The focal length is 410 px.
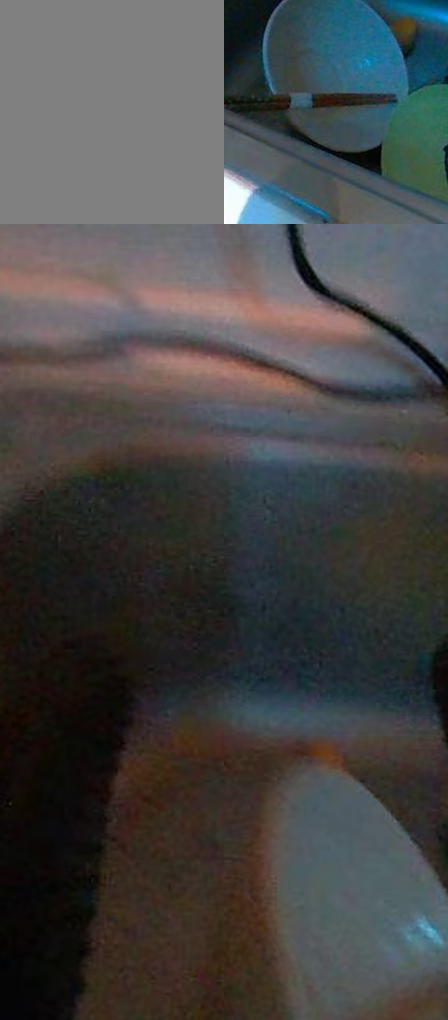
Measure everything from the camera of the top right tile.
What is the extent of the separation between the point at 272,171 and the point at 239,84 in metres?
0.289

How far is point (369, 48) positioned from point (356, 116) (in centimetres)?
7.6

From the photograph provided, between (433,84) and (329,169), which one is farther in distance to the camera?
(433,84)

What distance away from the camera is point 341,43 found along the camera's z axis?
0.417 meters

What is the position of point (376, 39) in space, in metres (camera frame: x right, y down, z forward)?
(0.043, -0.076, 0.433)

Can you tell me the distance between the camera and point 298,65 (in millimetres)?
383

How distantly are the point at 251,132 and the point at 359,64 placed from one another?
24.1 centimetres

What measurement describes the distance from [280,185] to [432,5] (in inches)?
15.40

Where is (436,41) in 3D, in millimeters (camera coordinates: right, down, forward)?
(118, -84, 495)

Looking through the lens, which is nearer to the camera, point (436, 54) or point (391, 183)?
point (391, 183)

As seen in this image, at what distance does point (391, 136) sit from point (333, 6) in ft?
0.469

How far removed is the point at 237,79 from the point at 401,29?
0.203 m

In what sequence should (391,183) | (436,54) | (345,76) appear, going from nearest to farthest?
(391,183) → (345,76) → (436,54)

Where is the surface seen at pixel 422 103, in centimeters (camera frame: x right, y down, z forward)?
(8.7, -0.9, 42.3)

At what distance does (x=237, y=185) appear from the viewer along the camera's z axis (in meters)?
0.176

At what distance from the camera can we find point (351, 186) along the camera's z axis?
0.172m

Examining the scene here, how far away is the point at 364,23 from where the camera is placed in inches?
16.91

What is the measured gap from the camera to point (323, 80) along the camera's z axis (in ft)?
1.315

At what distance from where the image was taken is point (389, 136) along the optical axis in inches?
15.71

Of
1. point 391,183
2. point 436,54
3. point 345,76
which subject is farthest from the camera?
point 436,54

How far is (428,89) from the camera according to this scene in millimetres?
433

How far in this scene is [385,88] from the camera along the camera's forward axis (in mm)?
423
